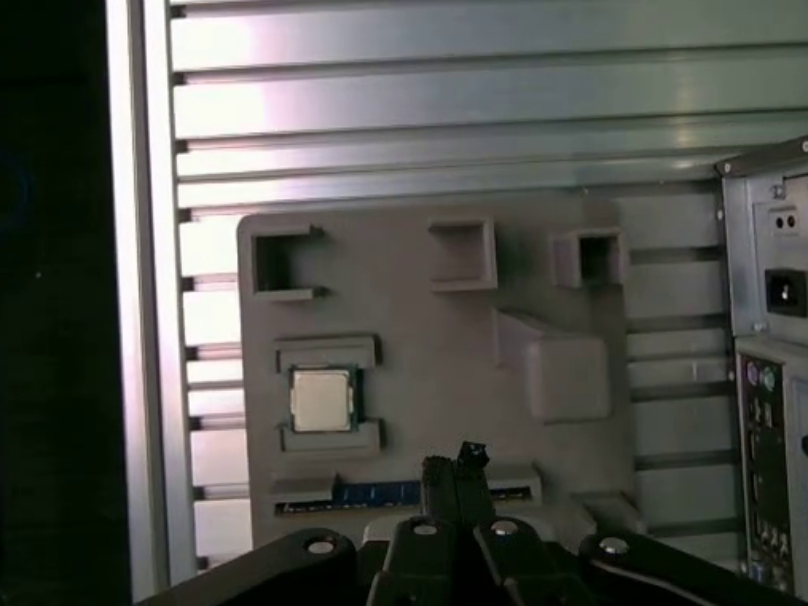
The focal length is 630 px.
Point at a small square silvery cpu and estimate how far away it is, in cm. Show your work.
Pixel: (322, 391)
Opposite edges: (290, 400), (353, 400)
Size in pixels = 353 - 290 = 63 px
Physical size ≈ 3.4 cm
Depth = focal length * physical size / size in pixels = 630 * 3.4 / 63 = 34.0 cm
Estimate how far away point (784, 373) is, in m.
0.31
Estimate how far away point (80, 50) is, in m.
1.22
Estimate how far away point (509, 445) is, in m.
0.36
